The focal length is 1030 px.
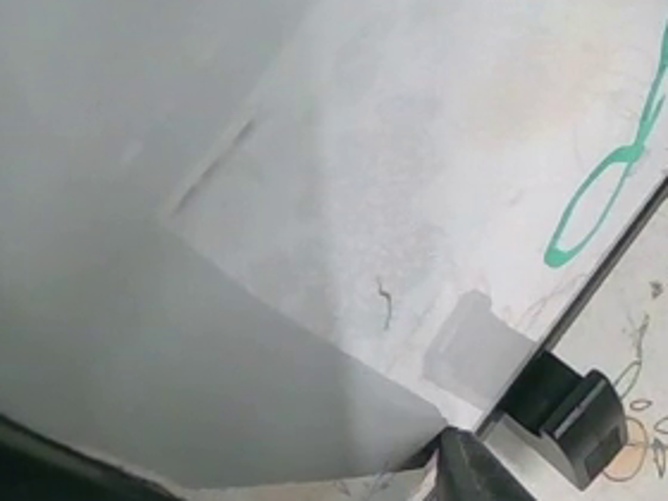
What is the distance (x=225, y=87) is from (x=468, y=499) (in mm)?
73

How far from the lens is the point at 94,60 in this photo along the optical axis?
0.044 meters

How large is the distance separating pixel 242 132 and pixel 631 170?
0.100 meters

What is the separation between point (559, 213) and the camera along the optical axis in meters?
0.124

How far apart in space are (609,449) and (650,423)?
3.3 centimetres

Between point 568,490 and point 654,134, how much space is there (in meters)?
0.080

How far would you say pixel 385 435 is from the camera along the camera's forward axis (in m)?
0.117

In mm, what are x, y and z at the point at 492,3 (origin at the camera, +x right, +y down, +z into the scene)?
(11, -17, 72)

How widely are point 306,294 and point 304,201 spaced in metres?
0.011

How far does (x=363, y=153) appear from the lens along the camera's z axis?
70 millimetres

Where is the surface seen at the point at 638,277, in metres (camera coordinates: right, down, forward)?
(0.060, 0.006, 0.200)

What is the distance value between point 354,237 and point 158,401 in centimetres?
1.9

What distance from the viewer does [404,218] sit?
82 millimetres

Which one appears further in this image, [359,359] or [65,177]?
[359,359]

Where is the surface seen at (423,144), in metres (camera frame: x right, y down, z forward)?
(0.007, -0.008, 0.077)

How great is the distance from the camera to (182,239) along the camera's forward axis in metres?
0.057

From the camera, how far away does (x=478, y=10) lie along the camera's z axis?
0.233ft

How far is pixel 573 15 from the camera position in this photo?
87 millimetres

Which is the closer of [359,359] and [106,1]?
[106,1]

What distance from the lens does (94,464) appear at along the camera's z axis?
0.211 ft
